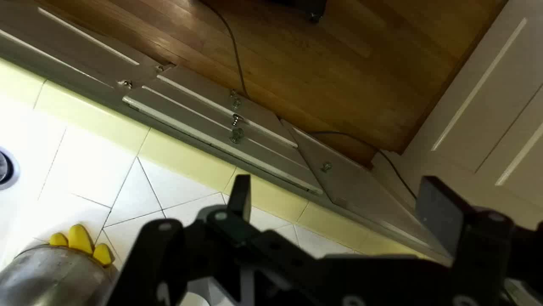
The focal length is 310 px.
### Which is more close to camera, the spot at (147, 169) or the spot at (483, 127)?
the spot at (147, 169)

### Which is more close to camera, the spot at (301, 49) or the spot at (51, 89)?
the spot at (51, 89)

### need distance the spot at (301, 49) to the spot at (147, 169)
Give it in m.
1.03 metres

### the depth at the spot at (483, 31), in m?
1.43 metres

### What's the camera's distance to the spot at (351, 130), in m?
1.52 metres

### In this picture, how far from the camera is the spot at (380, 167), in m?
1.55 metres

